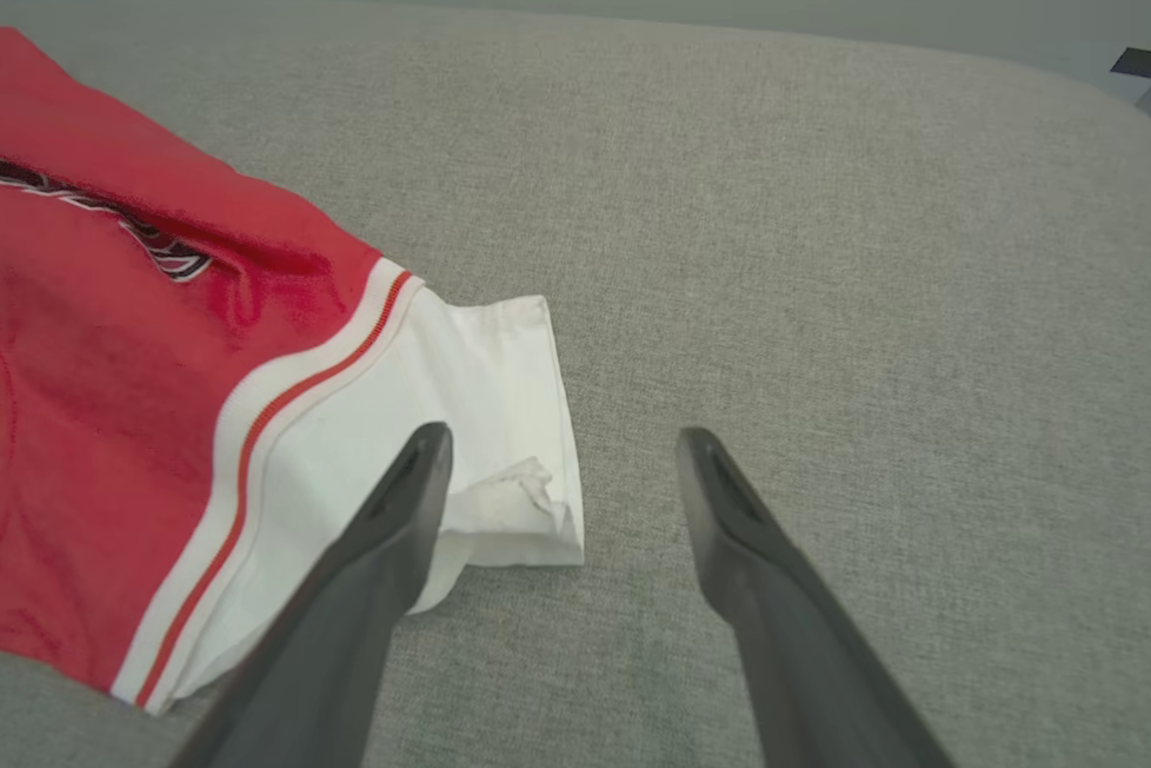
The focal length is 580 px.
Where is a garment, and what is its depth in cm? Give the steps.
Location: (122, 368)
Edge pixels: (16, 651), (254, 181)
Size in the image = sqrt((254 - 16)^2 + (651 - 181)^2) = 527 px
Real size ≈ 16.5 cm
Depth = focal length * real size / size in the image = 580 * 16.5 / 527 = 18.2 cm
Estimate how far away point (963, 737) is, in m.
0.143
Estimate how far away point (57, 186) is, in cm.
20.2
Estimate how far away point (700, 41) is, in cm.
31.2
